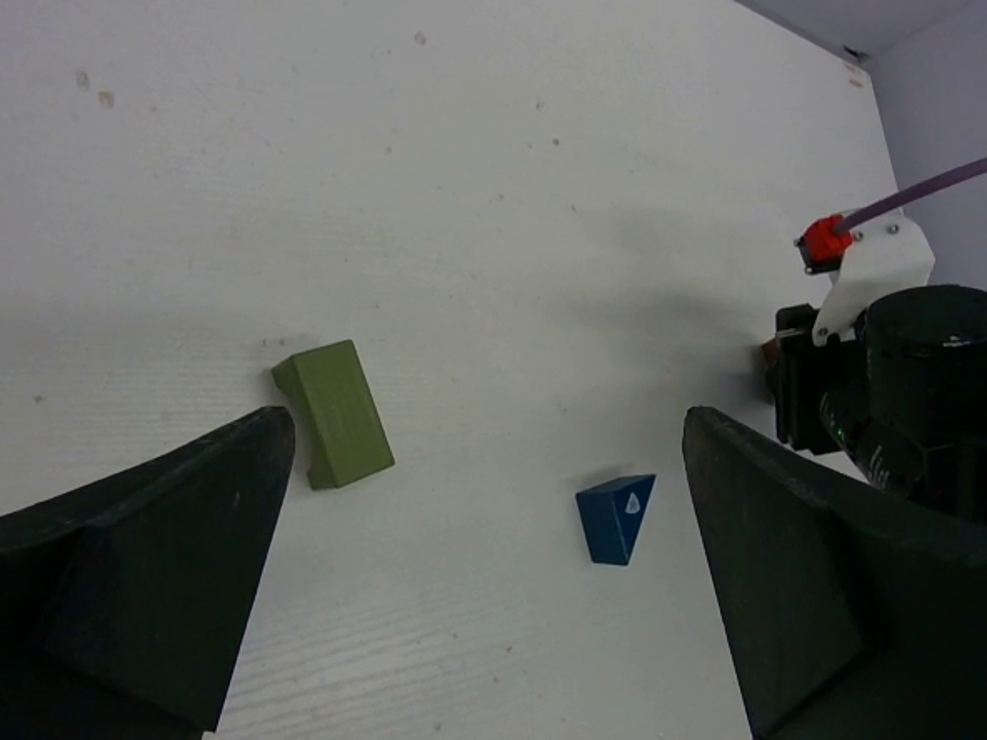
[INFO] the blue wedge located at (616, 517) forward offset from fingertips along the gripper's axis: 88 mm.
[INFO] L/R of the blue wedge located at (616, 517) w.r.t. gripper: Right.
